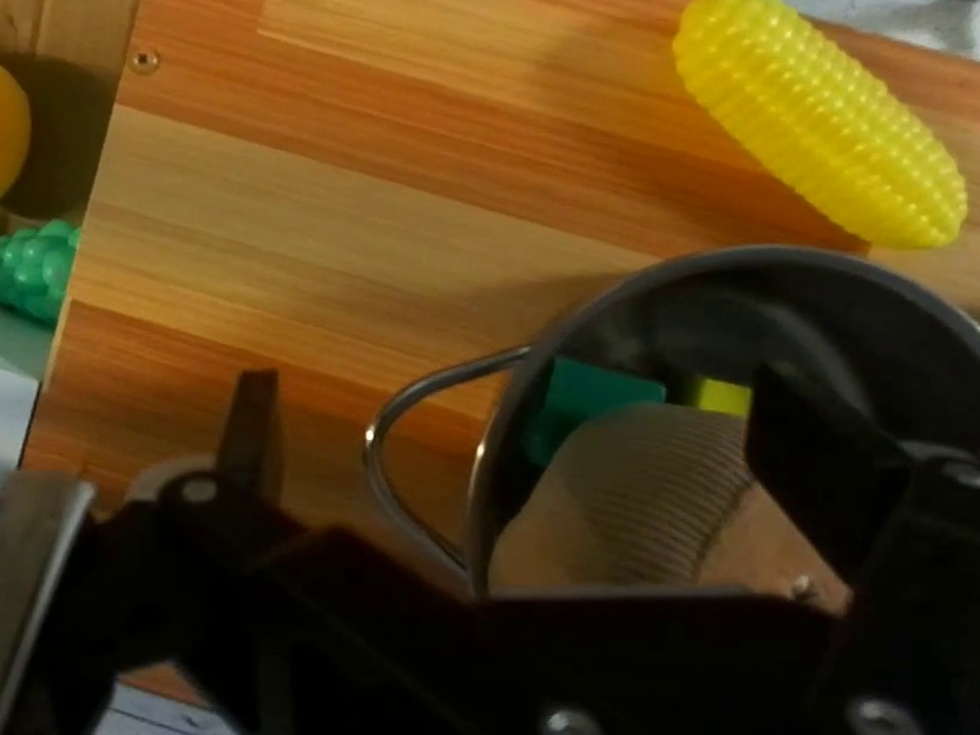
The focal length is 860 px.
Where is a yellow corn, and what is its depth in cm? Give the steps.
Location: (820, 122)
Endpoints: (684, 11), (958, 235)
Size in the image = √((958 - 684)² + (235 - 11)²) = 354 px
Physical size ≈ 9.3 cm
Distance from the camera = focal length · physical size / size in the image = 860 · 9.3 / 354 = 22.6 cm
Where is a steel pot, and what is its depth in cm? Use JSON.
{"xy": [768, 260], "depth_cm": 20.4}
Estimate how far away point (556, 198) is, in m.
0.266
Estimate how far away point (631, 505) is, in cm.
18.9
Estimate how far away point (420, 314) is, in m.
0.274
